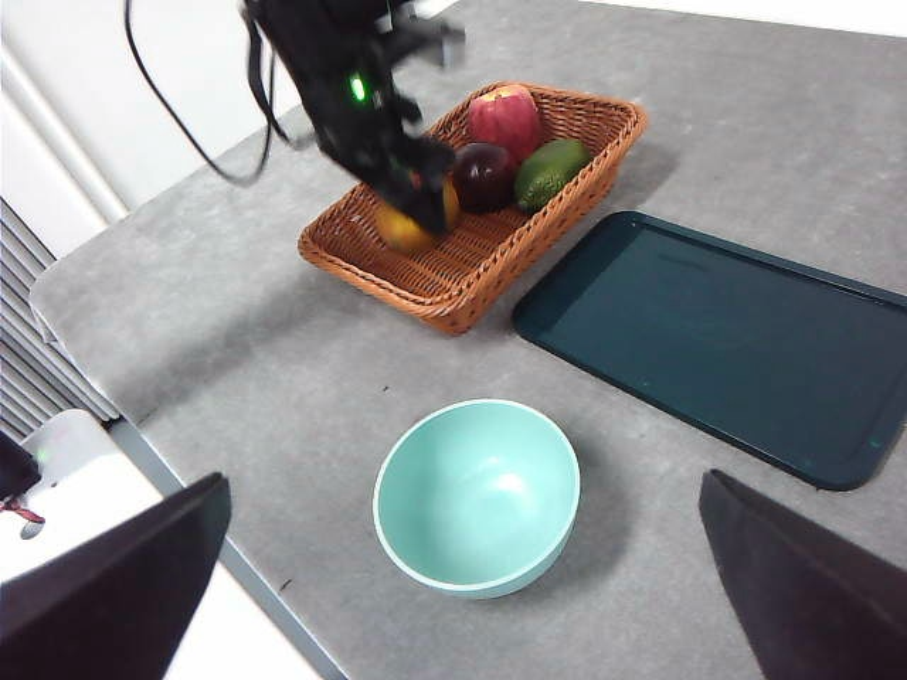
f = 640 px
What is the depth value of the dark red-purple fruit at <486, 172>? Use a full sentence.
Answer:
Measured from the camera, the dark red-purple fruit at <486, 172> is 0.559 m away.
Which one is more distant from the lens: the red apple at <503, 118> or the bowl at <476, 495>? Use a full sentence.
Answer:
Depth comparison of the red apple at <503, 118> and the bowl at <476, 495>: the farther is the red apple.
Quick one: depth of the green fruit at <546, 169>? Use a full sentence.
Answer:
Relative to the camera, the green fruit at <546, 169> sits at a depth of 0.538 m.
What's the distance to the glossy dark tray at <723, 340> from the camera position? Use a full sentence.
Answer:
From the lens, the glossy dark tray at <723, 340> is about 0.452 m away.
